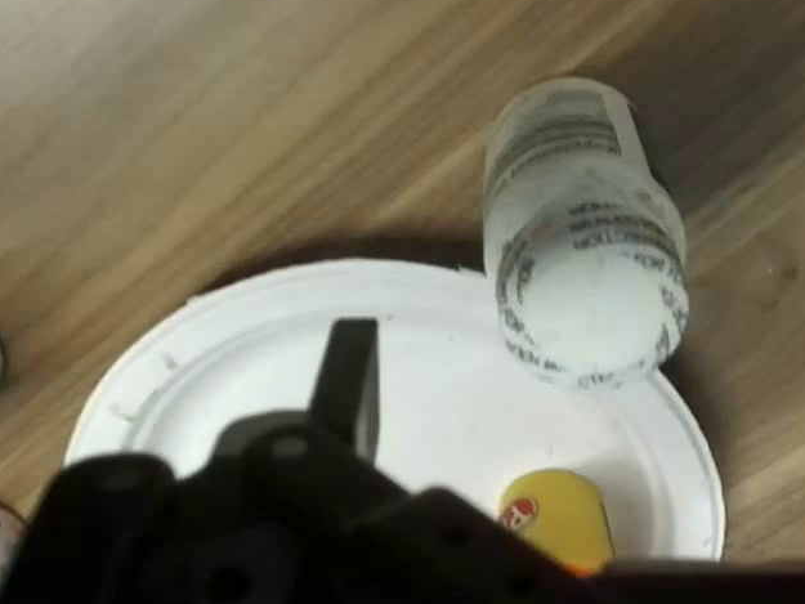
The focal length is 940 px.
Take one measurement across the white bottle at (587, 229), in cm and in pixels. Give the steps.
Real span ≈ 4.4 cm
Edge pixels: (483, 259), (675, 205)
Span in pixels = √((675 − 483)² + (259 − 205)²) = 199 px
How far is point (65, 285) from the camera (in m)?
0.297
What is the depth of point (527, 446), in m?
0.318
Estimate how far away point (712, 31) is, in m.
0.251
